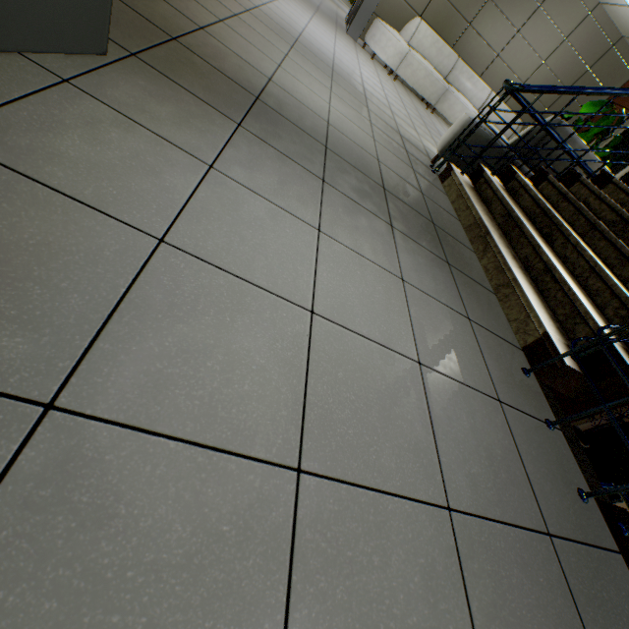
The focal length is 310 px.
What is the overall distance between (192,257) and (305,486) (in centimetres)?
68

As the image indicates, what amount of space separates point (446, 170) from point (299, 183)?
106 inches

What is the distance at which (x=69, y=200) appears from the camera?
0.79 meters

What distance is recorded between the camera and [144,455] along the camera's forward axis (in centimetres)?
58

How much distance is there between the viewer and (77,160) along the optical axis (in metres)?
0.88

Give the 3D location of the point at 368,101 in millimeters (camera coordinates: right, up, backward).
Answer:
(660, 2620, -3873)

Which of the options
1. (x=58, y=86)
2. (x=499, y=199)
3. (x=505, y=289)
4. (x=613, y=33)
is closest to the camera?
(x=58, y=86)

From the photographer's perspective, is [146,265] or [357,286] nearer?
[146,265]

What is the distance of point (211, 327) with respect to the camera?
81cm

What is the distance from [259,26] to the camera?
3002 mm

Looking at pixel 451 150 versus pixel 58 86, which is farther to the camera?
pixel 451 150

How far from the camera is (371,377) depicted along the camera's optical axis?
3.41ft

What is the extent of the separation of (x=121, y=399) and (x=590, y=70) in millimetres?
11479

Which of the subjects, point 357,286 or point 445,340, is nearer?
point 357,286

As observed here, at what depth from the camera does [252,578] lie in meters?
0.56

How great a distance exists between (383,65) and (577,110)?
5171 mm

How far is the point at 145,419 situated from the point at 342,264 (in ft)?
3.13

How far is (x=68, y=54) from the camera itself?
1075 millimetres

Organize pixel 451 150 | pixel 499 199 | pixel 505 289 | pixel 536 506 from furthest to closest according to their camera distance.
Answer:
pixel 451 150 → pixel 499 199 → pixel 505 289 → pixel 536 506

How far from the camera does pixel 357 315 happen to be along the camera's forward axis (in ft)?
3.92

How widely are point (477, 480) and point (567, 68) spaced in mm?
10638

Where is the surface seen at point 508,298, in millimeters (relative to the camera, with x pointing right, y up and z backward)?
(1345, 112, -2180)

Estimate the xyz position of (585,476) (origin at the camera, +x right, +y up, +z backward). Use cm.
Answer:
(126, -75, -147)
